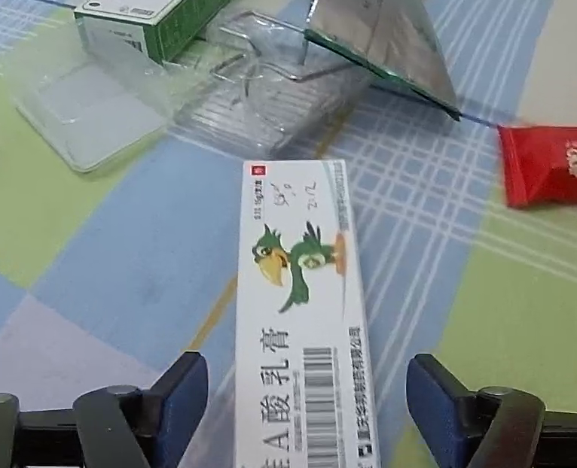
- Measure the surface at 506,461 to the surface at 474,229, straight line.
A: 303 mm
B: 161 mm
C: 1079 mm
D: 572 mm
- B: 161 mm
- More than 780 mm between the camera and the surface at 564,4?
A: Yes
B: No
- B: No
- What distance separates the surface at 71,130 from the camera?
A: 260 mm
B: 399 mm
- A: 260 mm
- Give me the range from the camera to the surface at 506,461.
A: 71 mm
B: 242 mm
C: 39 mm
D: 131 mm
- A: 71 mm
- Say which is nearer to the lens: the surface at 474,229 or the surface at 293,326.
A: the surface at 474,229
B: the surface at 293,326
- B: the surface at 293,326
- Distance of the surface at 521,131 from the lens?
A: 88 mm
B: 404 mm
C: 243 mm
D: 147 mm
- C: 243 mm
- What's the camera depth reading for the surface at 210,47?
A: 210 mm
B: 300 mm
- B: 300 mm
